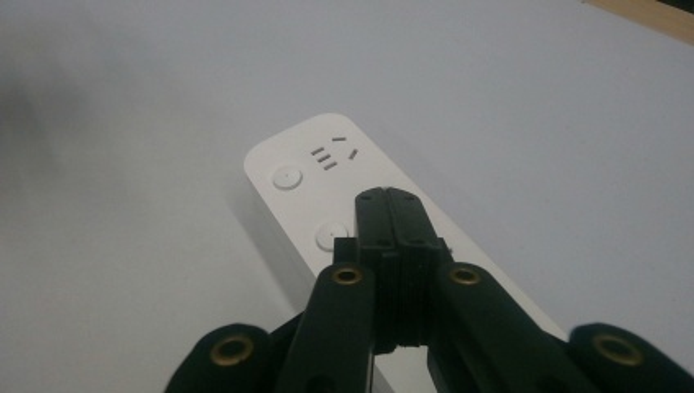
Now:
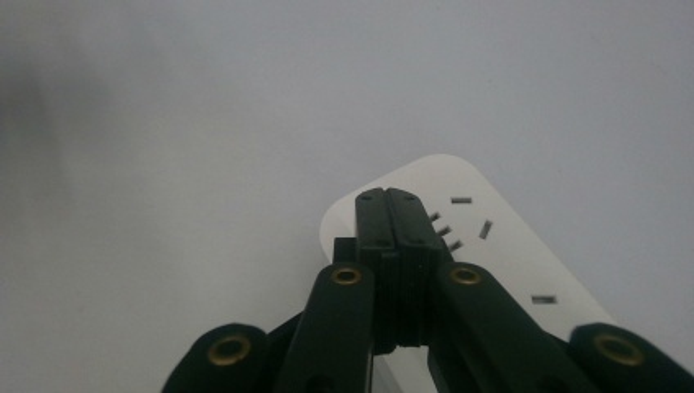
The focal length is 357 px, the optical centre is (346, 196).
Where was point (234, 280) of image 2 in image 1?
[191, 215]
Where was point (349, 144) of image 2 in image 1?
[275, 122]
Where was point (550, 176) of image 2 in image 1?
[419, 132]
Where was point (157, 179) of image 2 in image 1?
[130, 155]
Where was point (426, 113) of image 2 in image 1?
[333, 98]
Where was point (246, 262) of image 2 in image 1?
[199, 203]
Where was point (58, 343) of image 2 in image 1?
[60, 266]
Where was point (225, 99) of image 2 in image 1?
[181, 98]
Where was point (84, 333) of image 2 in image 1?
[79, 258]
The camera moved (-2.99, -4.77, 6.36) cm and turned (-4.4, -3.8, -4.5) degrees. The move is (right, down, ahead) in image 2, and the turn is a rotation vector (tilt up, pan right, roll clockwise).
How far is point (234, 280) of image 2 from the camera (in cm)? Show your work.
Same point in image 1: (191, 215)
Lens distortion: small
With the camera's turn undone = (191, 215) rotated by (4.4, 3.8, 4.5) degrees = (218, 176)
Disparity in y = 176 - 280 = -104 px
Pixels from centre = 176 - 196 = -20 px
Depth = (focal length · move down - pixels from centre · move ahead) / disparity = (357 · (-4.77) - (-20) · 6.36) / (-104) = (-1702.89 - (-127.2)) / (-104) = -1575.69 / (-104) = 15.2 cm
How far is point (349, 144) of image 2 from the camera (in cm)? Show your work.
Same point in image 1: (275, 122)
Lens distortion: small
With the camera's turn undone = (275, 122) rotated by (4.4, 3.8, 4.5) degrees = (305, 89)
Disparity in y = 89 - 144 = -55 px
Pixels from centre = 89 - 196 = -107 px
Depth = (focal length · move down - pixels from centre · move ahead) / disparity = (357 · (-4.77) - (-107) · 6.36) / (-55) = (-1702.89 - (-680.52)) / (-55) = -1022.37 / (-55) = 18.6 cm
